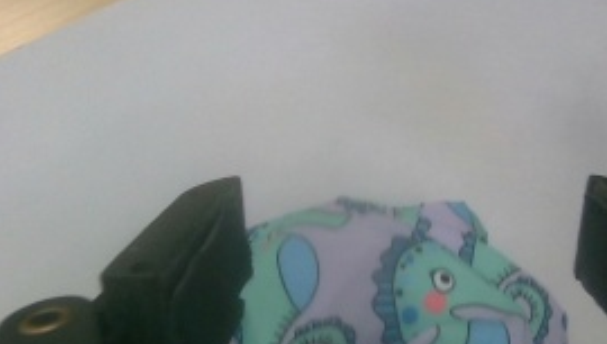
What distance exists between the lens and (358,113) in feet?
1.05

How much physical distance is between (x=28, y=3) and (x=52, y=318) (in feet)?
1.31

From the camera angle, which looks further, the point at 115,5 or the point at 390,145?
the point at 115,5

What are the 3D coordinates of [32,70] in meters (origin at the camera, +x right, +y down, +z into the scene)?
(-0.166, -0.063, 0.325)

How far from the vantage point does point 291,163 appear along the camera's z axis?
0.29 meters

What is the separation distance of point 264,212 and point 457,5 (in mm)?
259

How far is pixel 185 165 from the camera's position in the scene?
28.9 centimetres

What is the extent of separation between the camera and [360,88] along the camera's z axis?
336 mm

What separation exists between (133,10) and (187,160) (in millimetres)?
144

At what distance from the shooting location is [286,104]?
322 millimetres

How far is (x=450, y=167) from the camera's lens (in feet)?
0.98

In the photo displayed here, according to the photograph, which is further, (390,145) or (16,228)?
(390,145)

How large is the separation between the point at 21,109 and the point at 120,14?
10.0 cm

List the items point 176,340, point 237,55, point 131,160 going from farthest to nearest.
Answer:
point 237,55
point 131,160
point 176,340

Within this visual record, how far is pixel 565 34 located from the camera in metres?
0.39

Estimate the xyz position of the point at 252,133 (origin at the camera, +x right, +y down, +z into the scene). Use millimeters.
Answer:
(-30, -23, 305)

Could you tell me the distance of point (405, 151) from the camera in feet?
1.00
